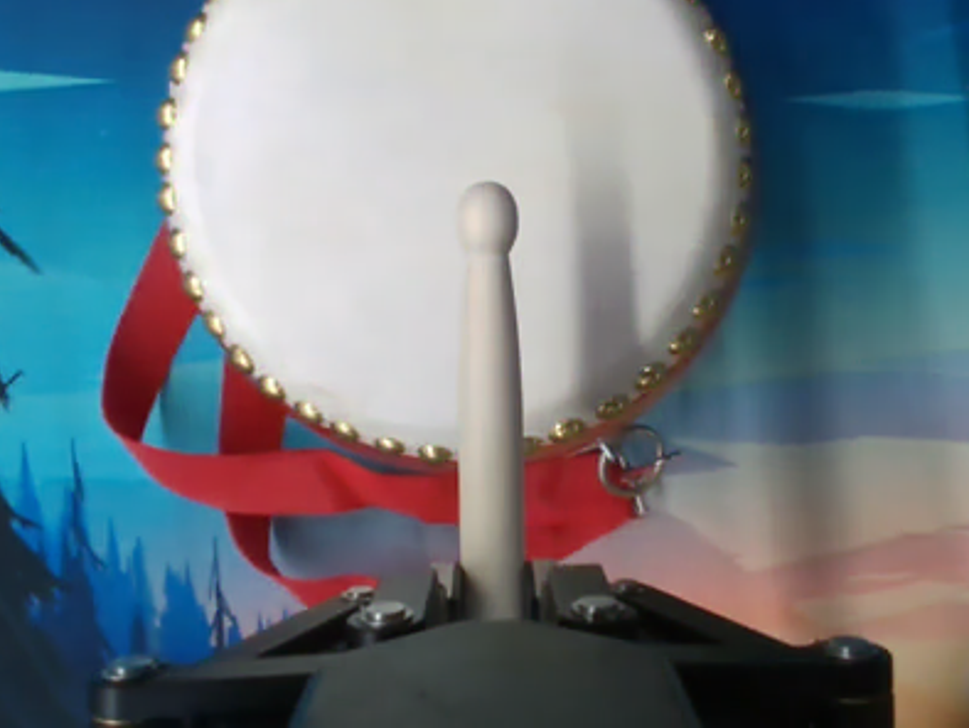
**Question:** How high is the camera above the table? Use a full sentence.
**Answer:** The lens's height over the table is 16.5 inches.

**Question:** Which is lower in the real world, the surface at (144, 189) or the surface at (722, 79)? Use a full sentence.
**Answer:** Of the surface at (144, 189) and the surface at (722, 79), the surface at (144, 189) is lower.

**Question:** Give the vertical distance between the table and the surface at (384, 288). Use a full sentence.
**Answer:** Relative to the table, the height of the surface at (384, 288) is 4.6 inches.

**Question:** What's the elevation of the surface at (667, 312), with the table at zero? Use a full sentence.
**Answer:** Measured up from the table, the surface at (667, 312) is at 4.4 inches.

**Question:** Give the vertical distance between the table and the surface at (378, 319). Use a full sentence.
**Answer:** Measured up from the table, the surface at (378, 319) is at 4.5 inches.

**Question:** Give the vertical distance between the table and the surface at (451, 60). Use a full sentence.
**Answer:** Relative to the table, the height of the surface at (451, 60) is 4.6 inches.

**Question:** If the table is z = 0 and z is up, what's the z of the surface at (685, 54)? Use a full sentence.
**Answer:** Measured up from the table, the surface at (685, 54) is at 4.5 inches.

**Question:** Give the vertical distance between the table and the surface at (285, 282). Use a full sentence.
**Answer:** Measured up from the table, the surface at (285, 282) is at 4.5 inches.

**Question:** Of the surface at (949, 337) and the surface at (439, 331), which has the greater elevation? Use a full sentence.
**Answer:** The one that's higher is the surface at (439, 331).

